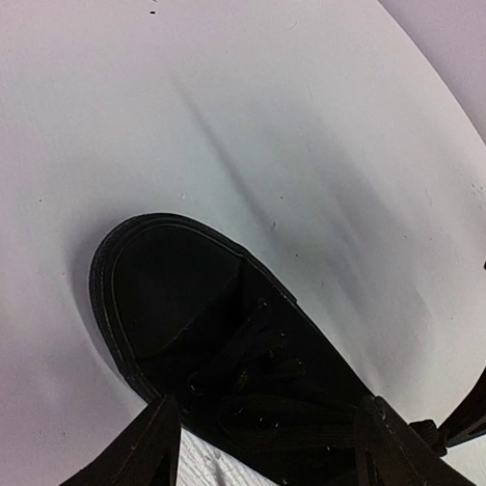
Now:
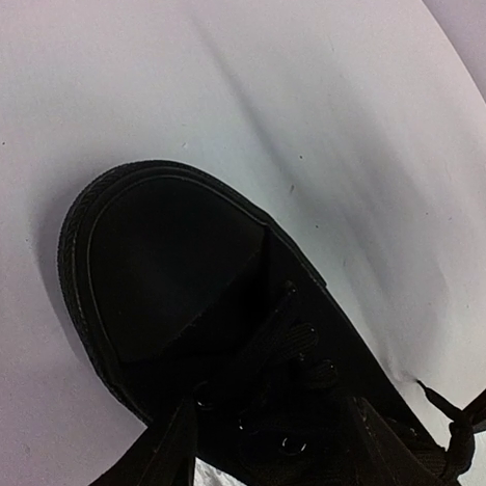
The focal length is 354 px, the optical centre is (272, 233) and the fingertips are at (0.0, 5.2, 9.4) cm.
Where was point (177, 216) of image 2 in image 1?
[172, 253]
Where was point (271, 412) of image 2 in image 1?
[245, 395]
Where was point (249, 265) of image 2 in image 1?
[227, 286]
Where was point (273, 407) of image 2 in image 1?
[246, 391]
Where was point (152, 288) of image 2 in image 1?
[156, 302]
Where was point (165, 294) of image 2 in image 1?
[165, 307]
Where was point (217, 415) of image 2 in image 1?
[206, 399]
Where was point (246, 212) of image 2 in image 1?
[226, 247]
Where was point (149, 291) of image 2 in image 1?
[154, 304]
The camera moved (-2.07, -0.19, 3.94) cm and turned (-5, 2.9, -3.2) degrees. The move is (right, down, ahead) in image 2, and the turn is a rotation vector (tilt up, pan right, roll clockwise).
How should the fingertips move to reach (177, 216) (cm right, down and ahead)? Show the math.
In image 1: (172, 253)
Lens distortion: small
Without the rotation = (172, 253) rotated by (5, -2.9, 3.2) degrees = (152, 216)
Disparity in x = 152 - 177 = -25 px
Pixels from centre = 152 - 272 = -120 px
Depth = (focal length * move right - pixels from centre * move ahead) / disparity = (354 * (-2.07) - (-120) * 3.94) / (-25) = (-732.78 - (-472.8)) / (-25) = -259.98 / (-25) = 10.4 cm
Right of the camera = (x - centre x) * depth / focal length = (177 - 272) * 10.4 / 354 = -2.8 cm
Down from the camera = (y - centre y) * depth / focal length = (216 - 233) * 10.4 / 354 = -0.5 cm
Offset = (right, down, depth) - fingertips = (-2.8, -0.5, 10.4) - (0.0, 5.2, 9.4) = (-2.8, -5.7, 1.0) cm
Would closing now pinch that exact spot? no
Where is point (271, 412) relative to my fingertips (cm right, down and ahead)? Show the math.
In image 1: (245, 395)
Lens distortion: significant, but it mostly cancels in the depth
Without the rotation = (245, 395) rotated by (5, -2.9, 3.2) degrees = (220, 358)
Disparity in y = 358 - 412 = -54 px
Pixels from centre = 358 - 233 = 125 px
Depth = (focal length * move down - pixels from centre * move ahead) / disparity = (354 * (-0.19) - 125 * 3.94) / (-54) = (-67.26 - 492.5) / (-54) = -559.76 / (-54) = 10.4 cm
Right of the camera: about 0.0 cm
Down from the camera: about 5.8 cm
Offset = (right, down, depth) - fingertips = (0.0, 5.8, 10.4) - (0.0, 5.2, 9.4) = (0.0, 0.6, 1.0) cm
Would closing now pinch that exact spot? maybe
